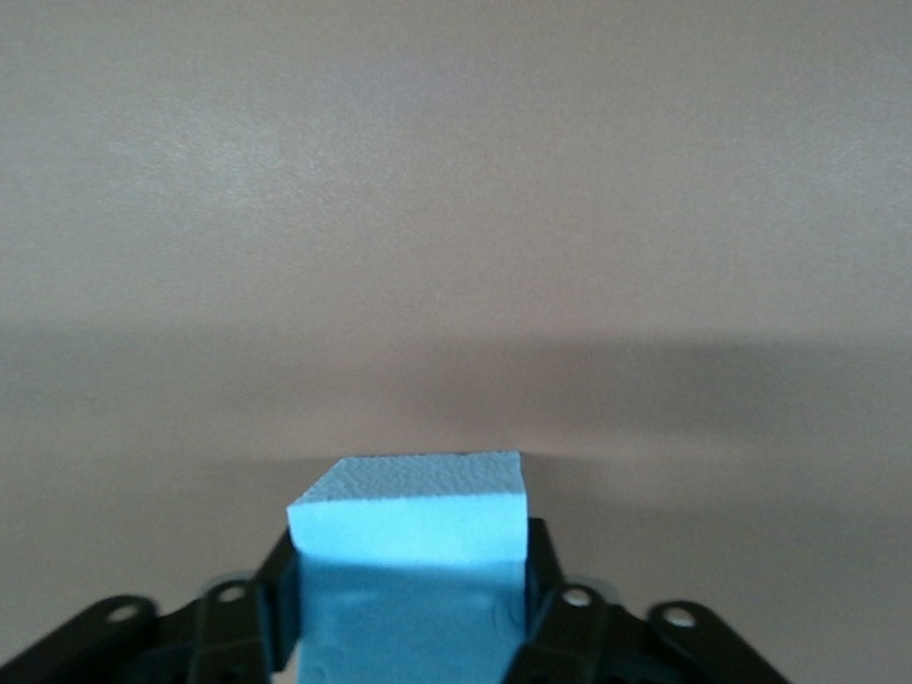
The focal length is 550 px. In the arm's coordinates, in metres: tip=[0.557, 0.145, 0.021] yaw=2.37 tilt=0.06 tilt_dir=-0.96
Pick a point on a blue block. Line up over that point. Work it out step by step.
Blue block: pixel (409, 542)
Spot straight below the gripper: (423, 544)
Gap right in the image ≈ 0.000 m
Gap up in the image ≈ 0.016 m
Image right, in the arm's axes = (cos(yaw), sin(yaw)) = (cos(2.37), sin(2.37)) = (-0.717, 0.697)
Image up, in the arm's axes = (-sin(yaw), cos(yaw)) = (-0.697, -0.717)
Move = gap right × image right + gap up × image up = 0.000 × (-0.717, 0.697) + 0.016 × (-0.697, -0.717) = (-0.011, -0.011) m
Goal = tip + move = (0.557, 0.145) + (-0.011, -0.011) = (0.546, 0.134) m
Length of the move = √((-0.011)² + (-0.011)²) = 0.016 m
Lined up already (within 0.02 m)? 0.016 < 0.02, so yes
